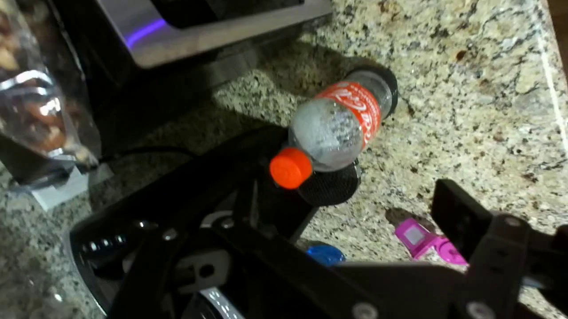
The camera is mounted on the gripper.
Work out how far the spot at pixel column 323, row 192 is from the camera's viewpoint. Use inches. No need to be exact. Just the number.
20
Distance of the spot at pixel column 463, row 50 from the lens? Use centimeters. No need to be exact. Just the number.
35
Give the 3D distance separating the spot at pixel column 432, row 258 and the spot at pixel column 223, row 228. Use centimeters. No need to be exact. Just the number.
47
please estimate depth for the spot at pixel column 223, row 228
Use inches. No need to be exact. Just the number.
4
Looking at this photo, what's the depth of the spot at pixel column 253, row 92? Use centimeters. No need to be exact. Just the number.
53
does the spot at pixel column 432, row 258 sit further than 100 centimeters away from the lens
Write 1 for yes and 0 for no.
0
